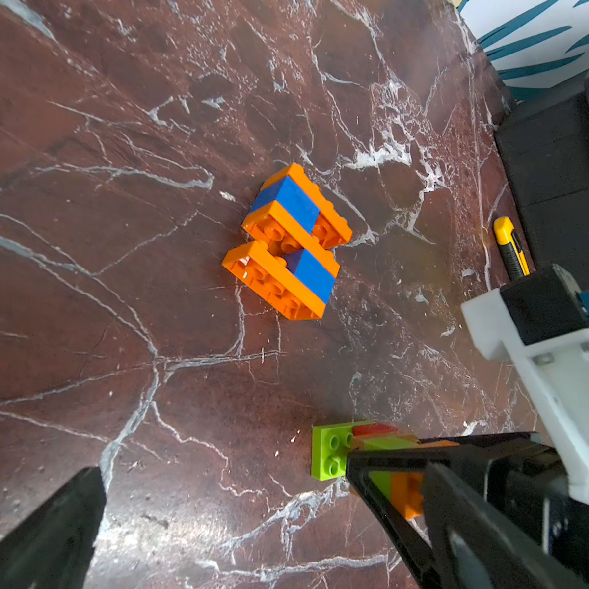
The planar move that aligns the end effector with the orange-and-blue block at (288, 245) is 0.018 metres to the right and 0.018 metres up.
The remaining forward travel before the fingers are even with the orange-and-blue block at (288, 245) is 0.140 metres.
